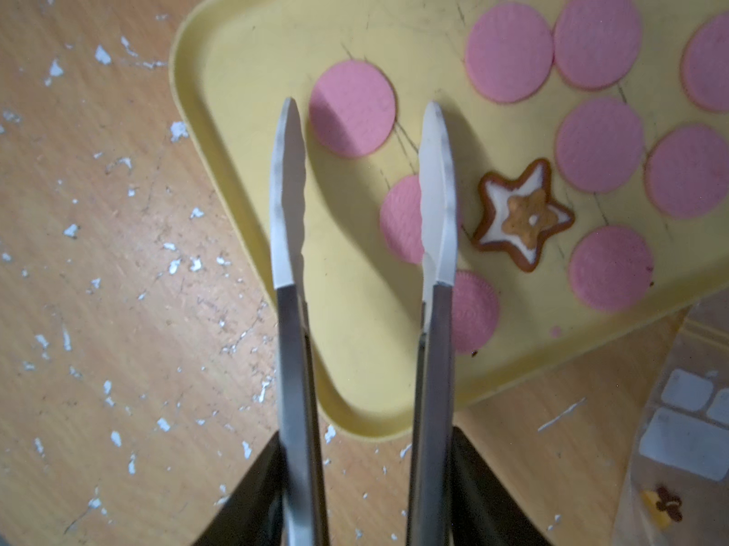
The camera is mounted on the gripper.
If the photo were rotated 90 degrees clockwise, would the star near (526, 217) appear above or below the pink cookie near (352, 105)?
below
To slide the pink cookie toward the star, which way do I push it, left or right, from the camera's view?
right
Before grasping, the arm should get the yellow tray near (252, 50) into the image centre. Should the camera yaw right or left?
left
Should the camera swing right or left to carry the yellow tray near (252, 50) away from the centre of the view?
right
